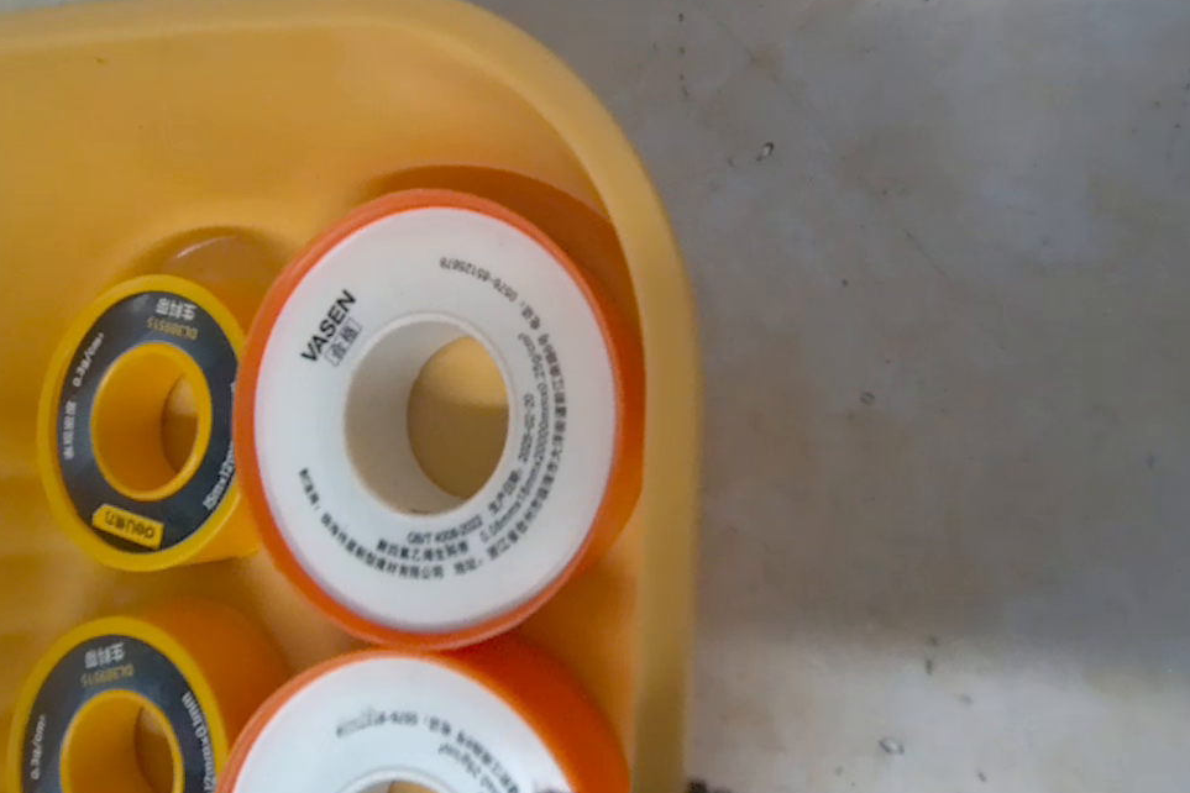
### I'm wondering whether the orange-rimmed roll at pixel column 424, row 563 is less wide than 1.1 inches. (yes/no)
No

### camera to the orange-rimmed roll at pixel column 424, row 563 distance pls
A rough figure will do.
13 centimeters or so.

